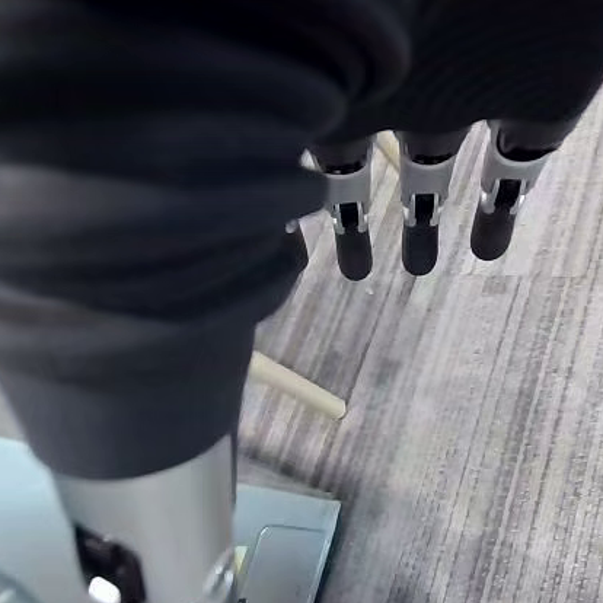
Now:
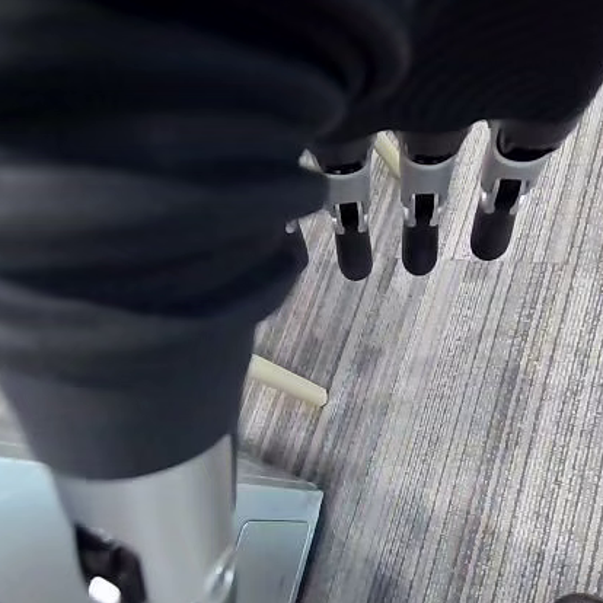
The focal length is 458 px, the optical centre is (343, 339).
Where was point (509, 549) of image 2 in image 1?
[527, 562]
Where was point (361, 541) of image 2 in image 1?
[378, 553]
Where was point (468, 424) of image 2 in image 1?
[486, 436]
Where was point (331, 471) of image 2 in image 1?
[348, 482]
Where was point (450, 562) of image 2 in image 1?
[468, 575]
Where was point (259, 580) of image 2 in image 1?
[276, 585]
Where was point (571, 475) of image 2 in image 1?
[591, 487]
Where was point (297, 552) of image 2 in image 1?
[314, 563]
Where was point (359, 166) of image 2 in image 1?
on the gripper
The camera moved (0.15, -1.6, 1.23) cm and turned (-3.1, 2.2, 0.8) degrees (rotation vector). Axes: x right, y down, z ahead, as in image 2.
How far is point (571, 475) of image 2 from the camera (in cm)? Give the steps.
In image 1: (591, 487)
Lens distortion: small
With the camera's turn undone = (591, 487) rotated by (3.1, -2.2, -0.8) degrees = (567, 454)
Shift in y = 454 - 475 = -21 px
Pixels from centre = 454 - 339 = 115 px
Depth = (focal length * move down - pixels from centre * move ahead) / shift = (458 * (-1.6) - 115 * 1.23) / (-21) = (-732.8 - 141.45) / (-21) = -874.25 / (-21) = 41.6 cm
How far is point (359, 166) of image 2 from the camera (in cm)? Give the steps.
In image 1: it moves with the camera, so can't triangulate
Estimated depth ~ 13.7 cm
